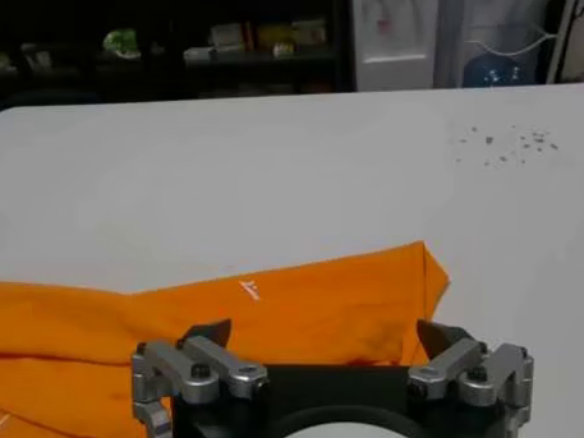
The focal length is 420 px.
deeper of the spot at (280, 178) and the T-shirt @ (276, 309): the spot at (280, 178)
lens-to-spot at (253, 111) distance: 654 mm
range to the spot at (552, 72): 1561 mm
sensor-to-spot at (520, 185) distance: 427 mm
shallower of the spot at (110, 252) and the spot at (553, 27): the spot at (110, 252)
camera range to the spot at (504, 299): 327 mm
